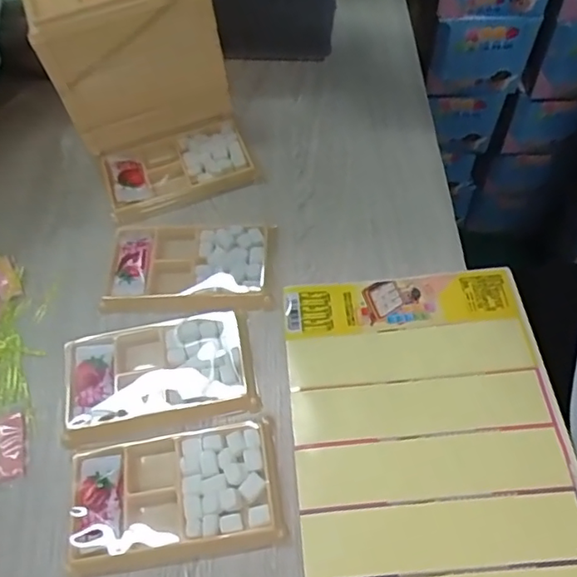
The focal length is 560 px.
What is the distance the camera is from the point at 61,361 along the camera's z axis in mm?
425

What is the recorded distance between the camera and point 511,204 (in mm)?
1145

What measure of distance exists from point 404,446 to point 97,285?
26.4 centimetres

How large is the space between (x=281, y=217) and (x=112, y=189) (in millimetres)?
151

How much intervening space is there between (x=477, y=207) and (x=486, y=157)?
0.464 feet

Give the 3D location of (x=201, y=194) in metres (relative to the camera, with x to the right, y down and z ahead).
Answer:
(-0.076, -0.083, 0.492)

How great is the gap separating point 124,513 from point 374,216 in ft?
0.96

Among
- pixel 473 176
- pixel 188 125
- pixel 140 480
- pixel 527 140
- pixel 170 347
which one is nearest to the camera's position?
pixel 140 480

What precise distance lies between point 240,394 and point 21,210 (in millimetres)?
271

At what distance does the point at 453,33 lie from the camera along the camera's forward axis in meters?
0.83

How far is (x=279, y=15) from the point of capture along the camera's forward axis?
53.9cm

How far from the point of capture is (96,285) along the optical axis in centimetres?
44.7

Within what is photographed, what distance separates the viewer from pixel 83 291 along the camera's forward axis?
1.465ft

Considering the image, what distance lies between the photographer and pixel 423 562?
327 mm

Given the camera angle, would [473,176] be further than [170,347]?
Yes

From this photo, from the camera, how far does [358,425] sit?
372mm

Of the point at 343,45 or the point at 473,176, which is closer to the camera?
the point at 343,45

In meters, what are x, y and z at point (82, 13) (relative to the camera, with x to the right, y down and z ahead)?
(-0.158, -0.211, 0.431)

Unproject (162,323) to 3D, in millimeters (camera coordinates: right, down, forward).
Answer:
(-94, 26, 416)

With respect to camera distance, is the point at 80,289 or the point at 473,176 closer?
the point at 80,289

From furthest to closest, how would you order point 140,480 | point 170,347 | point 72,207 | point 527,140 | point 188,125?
point 527,140, point 188,125, point 72,207, point 170,347, point 140,480

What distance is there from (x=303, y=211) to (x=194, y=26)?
17.9 centimetres

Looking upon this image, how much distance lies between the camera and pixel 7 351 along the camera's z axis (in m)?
0.43
